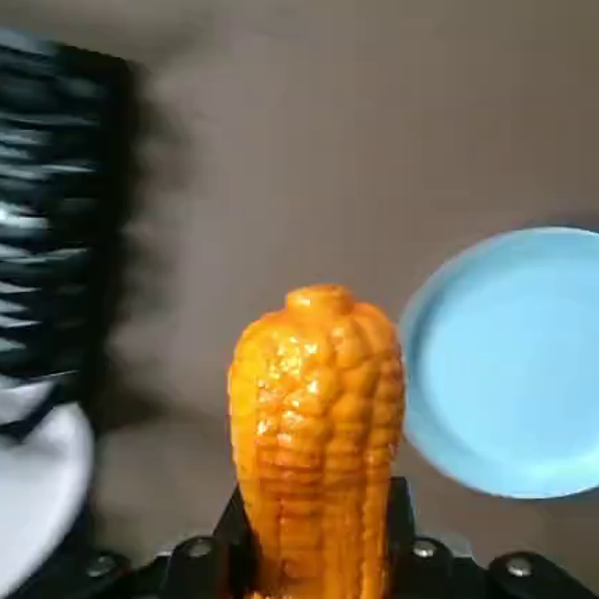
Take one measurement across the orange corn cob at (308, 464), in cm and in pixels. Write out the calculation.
True size ≈ 3.4 cm
Edges: (236, 464), (390, 464)
Size in pixels = 390 - 236 = 154 px
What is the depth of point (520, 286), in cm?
34.0
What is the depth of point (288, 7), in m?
0.303
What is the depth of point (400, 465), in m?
0.392
